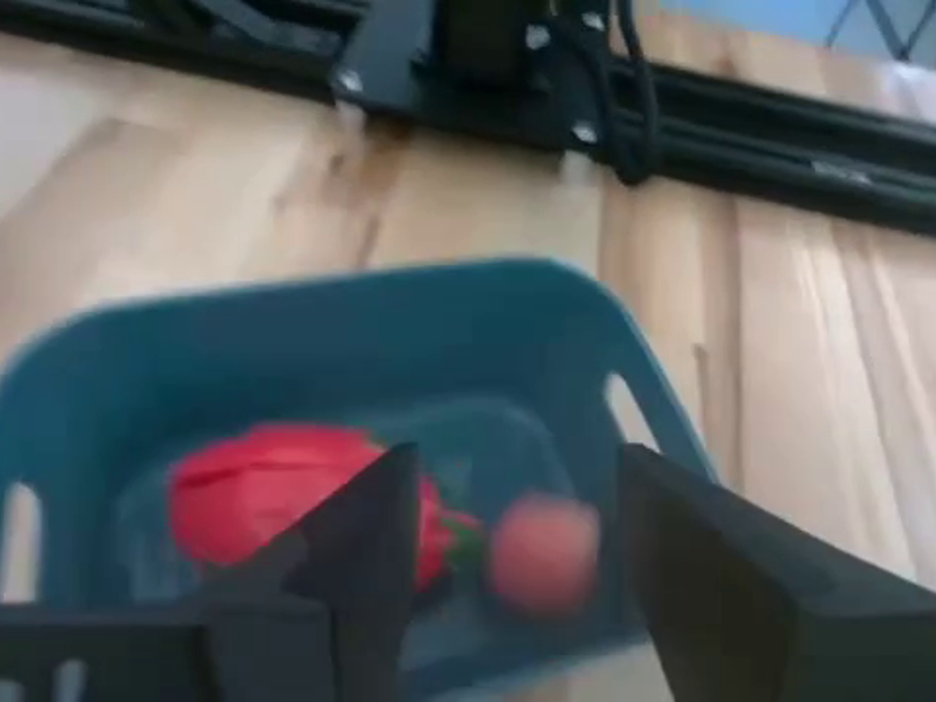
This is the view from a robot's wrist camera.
<question>How far forward is the tupperware near 80,381, measured from the fingertips along where the gripper points? Report lengths in centimetres. A rough figure will do.</question>
<answer>5</answer>
<question>For alignment with the tupperware near 80,381, is a left correction of the hand required? (yes/no)</question>
<answer>Yes.</answer>
